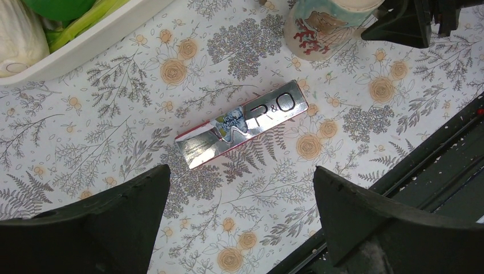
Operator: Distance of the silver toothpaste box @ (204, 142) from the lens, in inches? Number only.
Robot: 13.1
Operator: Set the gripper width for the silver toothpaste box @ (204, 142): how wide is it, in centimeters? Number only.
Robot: 4.8
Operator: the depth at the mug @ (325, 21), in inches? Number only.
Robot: 10.7
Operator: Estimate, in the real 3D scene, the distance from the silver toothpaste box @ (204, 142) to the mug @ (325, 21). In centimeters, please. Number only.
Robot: 20.8
